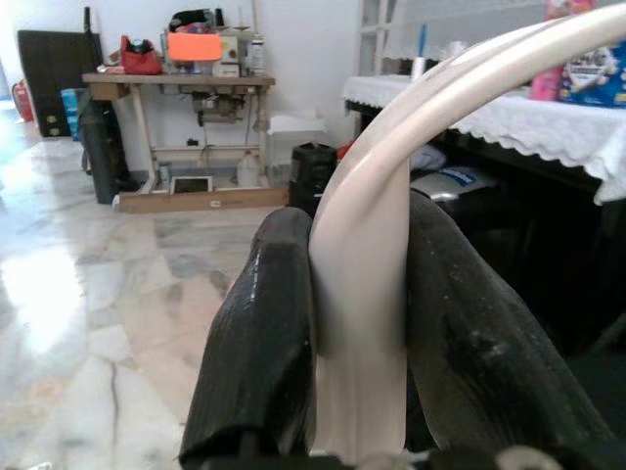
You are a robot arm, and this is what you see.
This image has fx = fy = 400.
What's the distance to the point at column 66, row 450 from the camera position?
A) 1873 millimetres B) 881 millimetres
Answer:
B) 881 millimetres
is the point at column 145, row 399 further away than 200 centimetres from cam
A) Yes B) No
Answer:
B) No
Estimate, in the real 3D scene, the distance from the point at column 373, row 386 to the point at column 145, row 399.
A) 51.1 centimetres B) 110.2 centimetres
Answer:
B) 110.2 centimetres
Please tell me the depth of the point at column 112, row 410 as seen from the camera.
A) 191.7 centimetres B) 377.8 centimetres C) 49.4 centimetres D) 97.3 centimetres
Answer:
D) 97.3 centimetres
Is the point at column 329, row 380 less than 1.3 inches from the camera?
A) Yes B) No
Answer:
B) No
